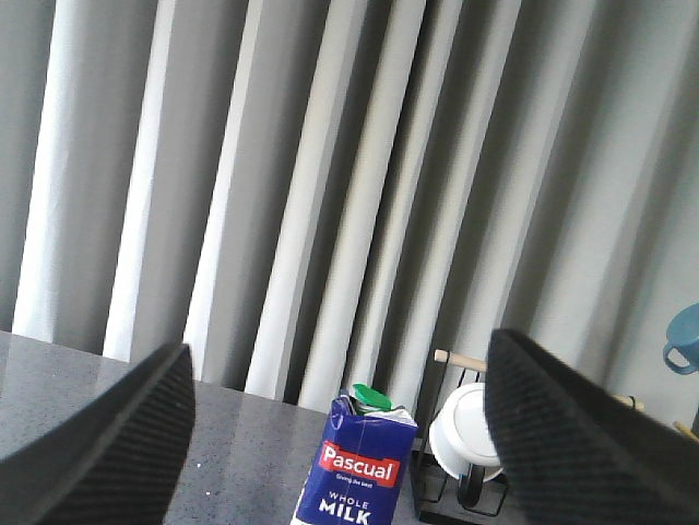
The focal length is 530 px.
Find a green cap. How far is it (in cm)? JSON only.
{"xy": [369, 396], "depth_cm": 42.7}
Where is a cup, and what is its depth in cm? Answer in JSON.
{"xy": [683, 328], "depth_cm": 65.0}
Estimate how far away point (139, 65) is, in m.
0.782
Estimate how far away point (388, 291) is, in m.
0.769
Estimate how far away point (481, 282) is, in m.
0.759
